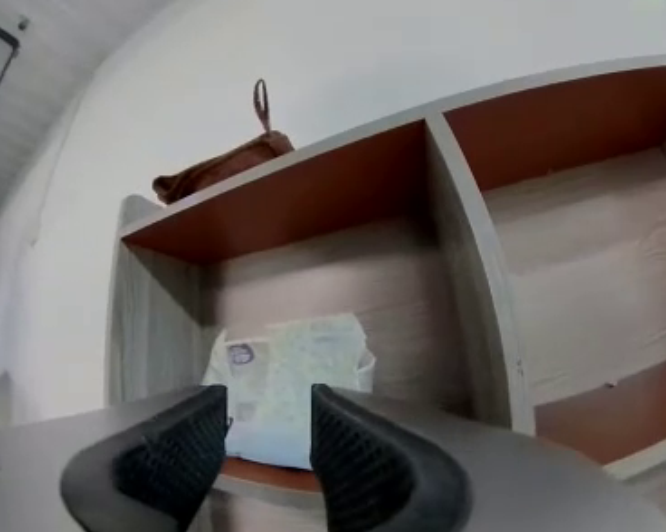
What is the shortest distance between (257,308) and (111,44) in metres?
2.144

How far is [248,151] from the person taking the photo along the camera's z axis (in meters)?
0.193

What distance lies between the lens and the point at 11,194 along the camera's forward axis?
130.8cm

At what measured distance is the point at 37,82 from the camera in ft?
3.228

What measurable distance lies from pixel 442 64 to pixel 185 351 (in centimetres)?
51.7

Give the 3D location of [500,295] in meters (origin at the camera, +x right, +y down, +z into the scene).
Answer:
(0.081, 0.015, 0.129)

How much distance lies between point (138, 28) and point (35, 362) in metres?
1.786

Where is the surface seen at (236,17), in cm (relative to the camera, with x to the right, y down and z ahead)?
(-22.5, -69.0, 55.2)

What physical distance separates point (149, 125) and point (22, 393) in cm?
102.9

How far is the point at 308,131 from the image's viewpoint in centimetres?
36.4

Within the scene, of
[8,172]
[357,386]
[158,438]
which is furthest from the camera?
[8,172]

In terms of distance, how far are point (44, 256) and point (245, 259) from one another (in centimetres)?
94.5

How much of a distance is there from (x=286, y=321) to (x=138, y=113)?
0.773 m

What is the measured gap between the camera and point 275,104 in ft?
1.319

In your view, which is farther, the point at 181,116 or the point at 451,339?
the point at 181,116

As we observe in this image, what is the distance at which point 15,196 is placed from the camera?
3.936 ft

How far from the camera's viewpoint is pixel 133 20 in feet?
3.346

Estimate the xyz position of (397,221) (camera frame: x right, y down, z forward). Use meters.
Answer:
(0.068, -0.046, 0.292)

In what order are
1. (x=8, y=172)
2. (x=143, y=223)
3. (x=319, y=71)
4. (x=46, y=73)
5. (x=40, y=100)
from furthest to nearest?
(x=8, y=172) → (x=40, y=100) → (x=46, y=73) → (x=319, y=71) → (x=143, y=223)

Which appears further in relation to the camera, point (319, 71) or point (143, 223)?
point (319, 71)

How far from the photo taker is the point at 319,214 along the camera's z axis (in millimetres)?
262

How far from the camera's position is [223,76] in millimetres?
480

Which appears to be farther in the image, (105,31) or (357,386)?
(105,31)
